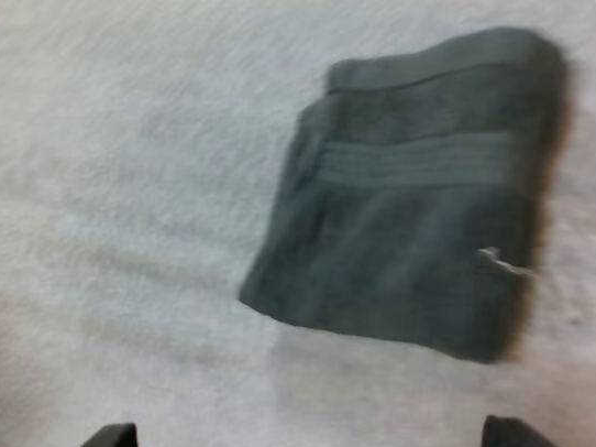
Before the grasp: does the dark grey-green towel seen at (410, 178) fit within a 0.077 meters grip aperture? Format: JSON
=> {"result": false}
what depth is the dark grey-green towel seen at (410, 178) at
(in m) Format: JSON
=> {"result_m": 0.373}
